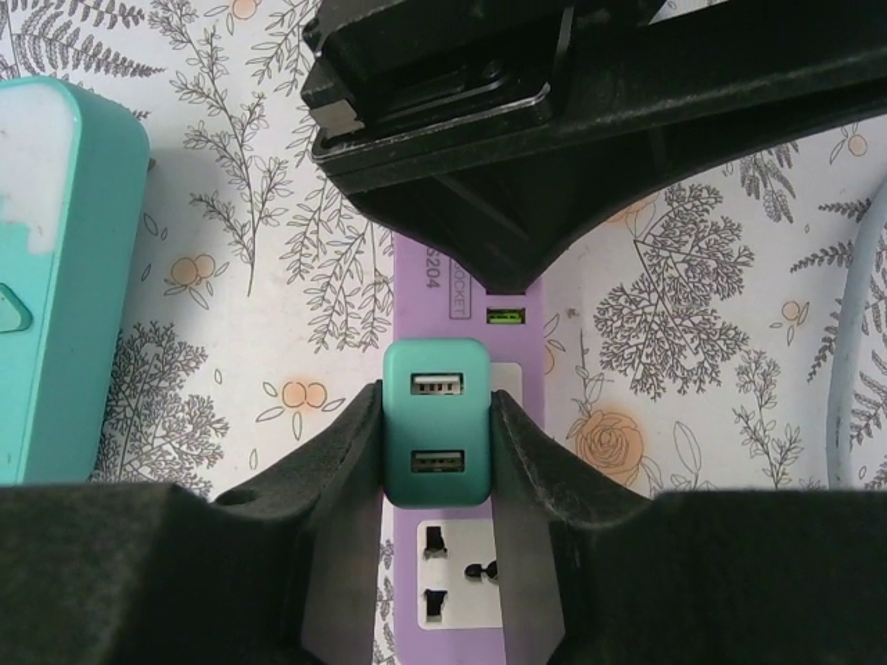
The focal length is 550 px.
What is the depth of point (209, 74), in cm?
20.8
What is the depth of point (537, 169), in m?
0.117
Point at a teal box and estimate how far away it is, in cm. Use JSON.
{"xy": [63, 277], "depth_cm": 16.0}
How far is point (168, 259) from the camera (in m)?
0.203
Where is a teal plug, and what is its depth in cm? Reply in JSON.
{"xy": [437, 423], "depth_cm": 12.8}
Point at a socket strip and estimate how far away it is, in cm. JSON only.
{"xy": [464, 312], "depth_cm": 17.7}
